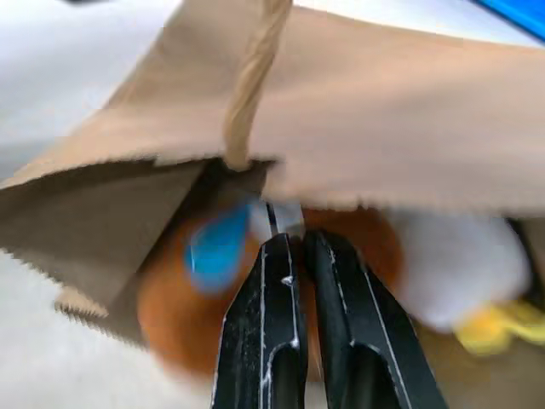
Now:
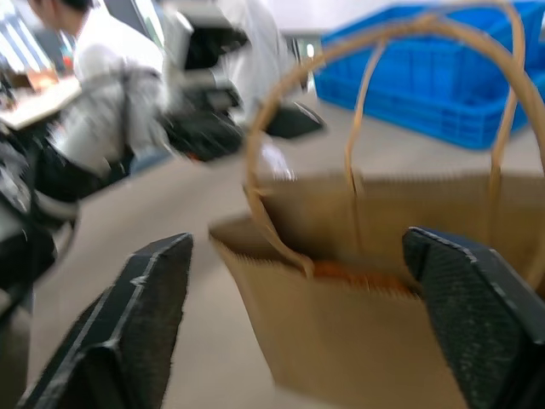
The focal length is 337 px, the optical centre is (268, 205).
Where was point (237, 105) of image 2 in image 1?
out of view
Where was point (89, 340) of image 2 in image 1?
on the gripper
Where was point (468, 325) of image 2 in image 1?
on the gripper
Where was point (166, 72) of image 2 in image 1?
out of view
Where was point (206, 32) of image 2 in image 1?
out of view
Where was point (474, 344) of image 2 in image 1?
on the gripper
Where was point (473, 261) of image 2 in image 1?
on the gripper
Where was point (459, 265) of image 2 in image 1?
on the gripper
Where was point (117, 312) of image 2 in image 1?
on the gripper
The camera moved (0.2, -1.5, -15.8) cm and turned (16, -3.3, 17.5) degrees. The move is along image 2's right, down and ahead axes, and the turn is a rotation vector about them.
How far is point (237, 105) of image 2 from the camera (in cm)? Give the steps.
Same point in image 1: out of view, so can't triangulate
Estimated depth ≈ 29.2 cm
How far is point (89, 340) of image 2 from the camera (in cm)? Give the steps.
Same point in image 1: it moves with the camera, so can't triangulate
Estimated depth ≈ 5.9 cm
